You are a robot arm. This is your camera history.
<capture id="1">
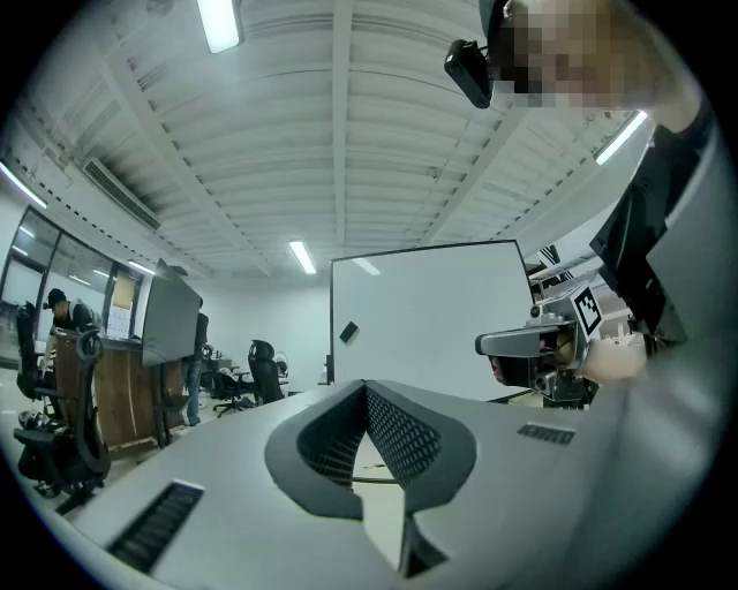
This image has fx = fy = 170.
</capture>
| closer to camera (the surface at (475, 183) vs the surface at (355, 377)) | surface at (355, 377) |
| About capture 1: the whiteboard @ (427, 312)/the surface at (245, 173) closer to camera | whiteboard @ (427, 312) |
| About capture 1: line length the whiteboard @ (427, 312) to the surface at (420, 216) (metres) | 2.11 |
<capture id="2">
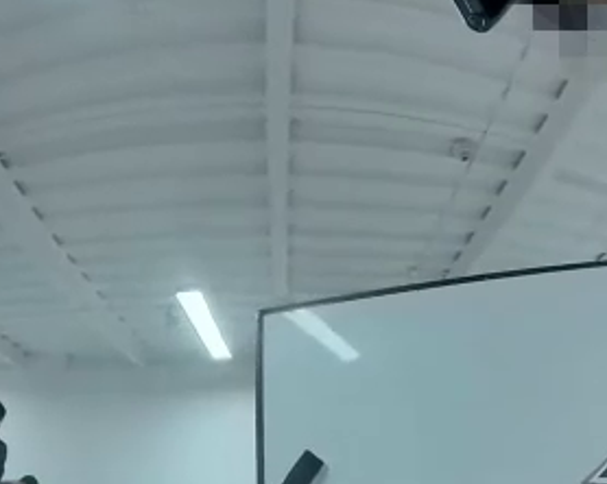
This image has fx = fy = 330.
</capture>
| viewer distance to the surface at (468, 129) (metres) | 1.85 |
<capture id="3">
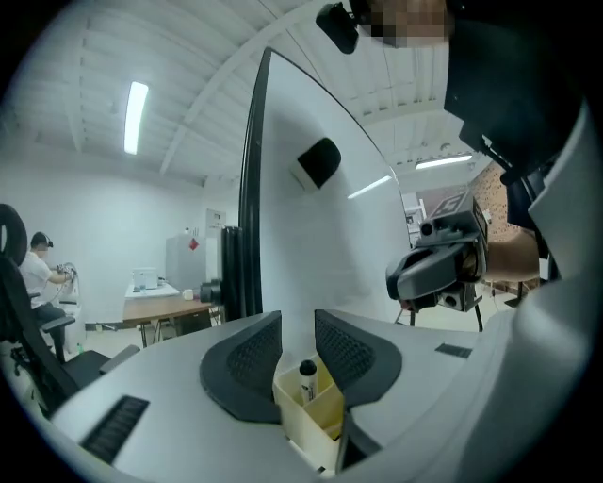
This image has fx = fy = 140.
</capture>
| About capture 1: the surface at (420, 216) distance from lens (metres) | 2.50 |
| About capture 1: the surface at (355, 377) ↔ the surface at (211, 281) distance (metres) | 4.93 |
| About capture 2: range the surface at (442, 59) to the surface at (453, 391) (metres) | 1.60 |
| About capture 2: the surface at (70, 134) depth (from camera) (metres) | 1.75 |
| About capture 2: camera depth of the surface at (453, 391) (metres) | 0.63 |
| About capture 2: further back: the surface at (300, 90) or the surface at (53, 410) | surface at (53, 410) |
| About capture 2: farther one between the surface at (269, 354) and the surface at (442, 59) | surface at (442, 59) |
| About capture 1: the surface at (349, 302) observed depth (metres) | 0.98 |
